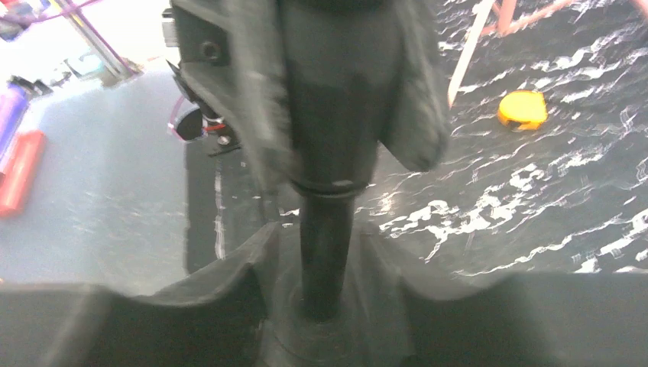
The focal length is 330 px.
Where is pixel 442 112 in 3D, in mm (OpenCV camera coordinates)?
(24, -15, 68)

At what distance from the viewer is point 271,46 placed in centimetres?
6.6

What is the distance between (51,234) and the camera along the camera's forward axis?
0.556 m

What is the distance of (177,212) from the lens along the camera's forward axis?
0.523 m

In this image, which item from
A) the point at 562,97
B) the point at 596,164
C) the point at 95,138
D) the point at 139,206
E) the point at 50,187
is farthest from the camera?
the point at 95,138

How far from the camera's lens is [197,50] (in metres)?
0.113

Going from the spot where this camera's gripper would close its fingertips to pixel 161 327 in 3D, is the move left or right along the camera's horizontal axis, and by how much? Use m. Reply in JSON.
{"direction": "left", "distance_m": 0.020}

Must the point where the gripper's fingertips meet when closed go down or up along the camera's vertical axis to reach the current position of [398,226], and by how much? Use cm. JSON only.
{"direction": "down", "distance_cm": 3.3}

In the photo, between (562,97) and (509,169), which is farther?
(562,97)

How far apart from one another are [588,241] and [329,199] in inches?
16.35

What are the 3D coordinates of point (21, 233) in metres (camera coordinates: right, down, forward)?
(-0.530, 0.081, 0.572)

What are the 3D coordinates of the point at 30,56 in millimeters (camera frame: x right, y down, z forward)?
(-807, -359, 901)

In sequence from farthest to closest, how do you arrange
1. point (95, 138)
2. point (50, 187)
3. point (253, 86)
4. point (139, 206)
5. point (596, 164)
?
point (95, 138)
point (50, 187)
point (139, 206)
point (596, 164)
point (253, 86)

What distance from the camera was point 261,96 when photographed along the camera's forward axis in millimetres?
65

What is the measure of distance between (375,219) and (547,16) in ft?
1.716

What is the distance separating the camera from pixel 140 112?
27.64 inches

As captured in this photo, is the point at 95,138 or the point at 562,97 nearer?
the point at 562,97

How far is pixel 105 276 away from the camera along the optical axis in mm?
483

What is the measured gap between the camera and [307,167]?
0.276ft

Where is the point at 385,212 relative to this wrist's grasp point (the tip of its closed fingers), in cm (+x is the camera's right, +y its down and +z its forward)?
(8.4, 1.5, 29.9)

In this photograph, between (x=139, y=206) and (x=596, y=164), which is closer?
(x=596, y=164)

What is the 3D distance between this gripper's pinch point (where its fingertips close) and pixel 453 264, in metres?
0.295

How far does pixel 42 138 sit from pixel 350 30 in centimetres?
89.9

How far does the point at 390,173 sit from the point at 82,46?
790mm

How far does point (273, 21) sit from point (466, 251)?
39.2 centimetres

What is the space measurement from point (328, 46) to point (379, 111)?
0.018 m

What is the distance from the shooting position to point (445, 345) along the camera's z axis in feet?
0.172
